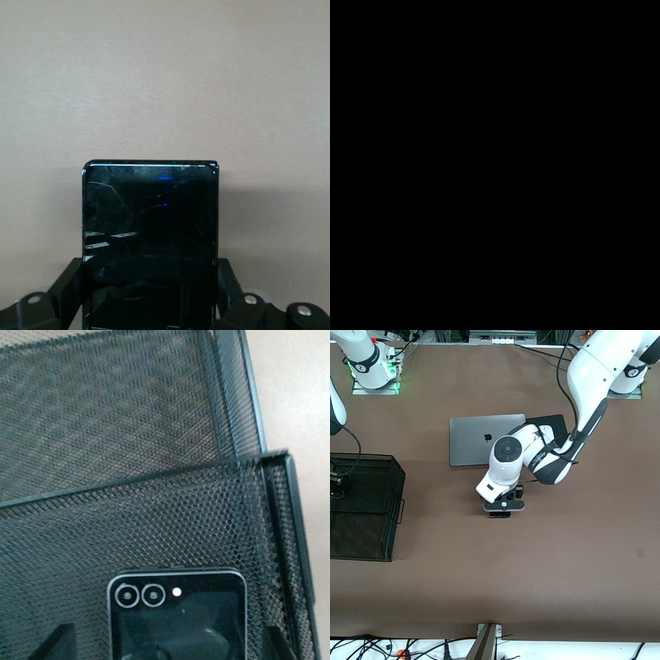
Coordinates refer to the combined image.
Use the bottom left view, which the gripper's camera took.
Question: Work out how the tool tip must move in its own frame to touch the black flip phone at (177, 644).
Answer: Right: 0.1 in / down: 0.3 in / forward: 0.1 in.

